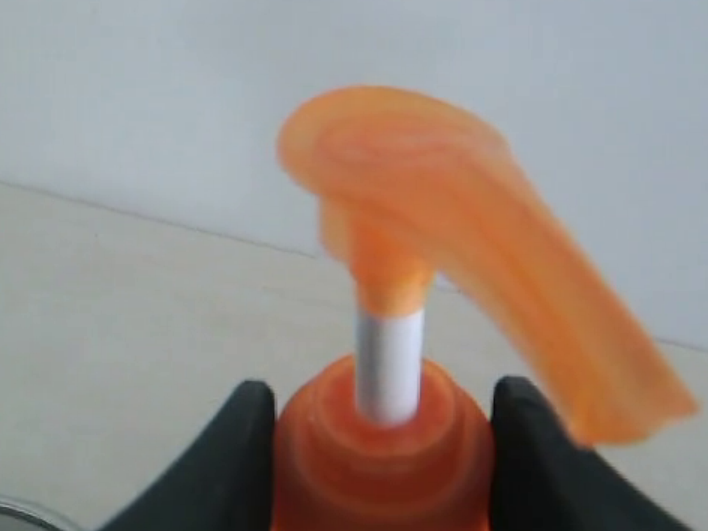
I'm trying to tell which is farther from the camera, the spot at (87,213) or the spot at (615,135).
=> spot at (87,213)
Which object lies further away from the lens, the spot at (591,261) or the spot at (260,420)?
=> spot at (591,261)
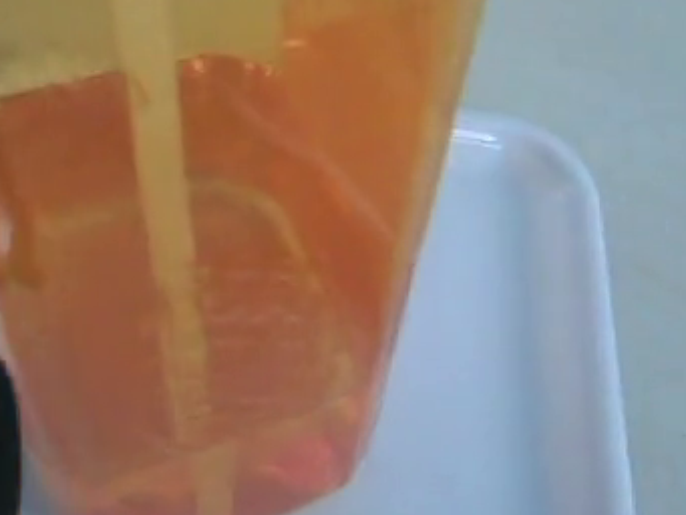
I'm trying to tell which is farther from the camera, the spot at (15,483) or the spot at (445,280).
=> spot at (445,280)
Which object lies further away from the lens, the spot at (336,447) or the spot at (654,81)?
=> spot at (654,81)
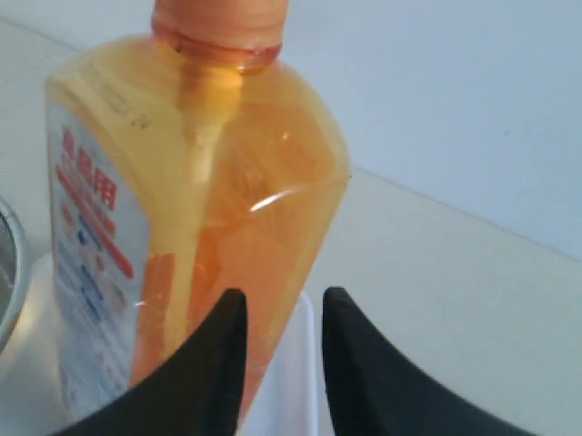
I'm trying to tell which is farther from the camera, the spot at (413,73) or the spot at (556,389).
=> spot at (413,73)
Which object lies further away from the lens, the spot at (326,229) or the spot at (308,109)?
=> spot at (308,109)
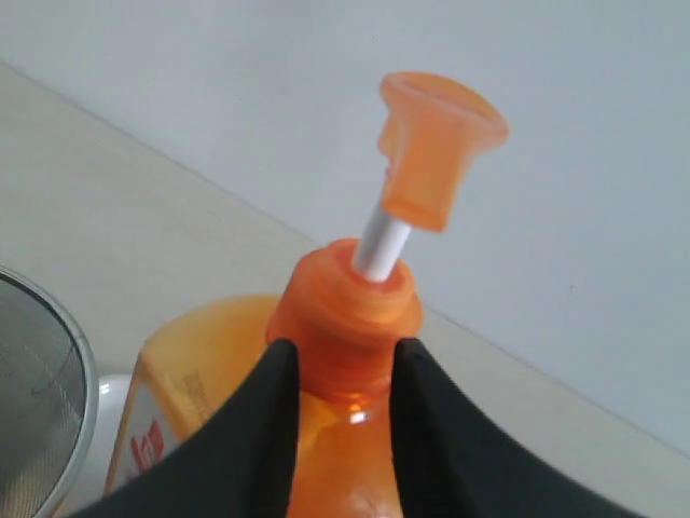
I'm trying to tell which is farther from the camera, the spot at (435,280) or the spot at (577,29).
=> spot at (435,280)
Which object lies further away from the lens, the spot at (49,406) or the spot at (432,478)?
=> spot at (49,406)
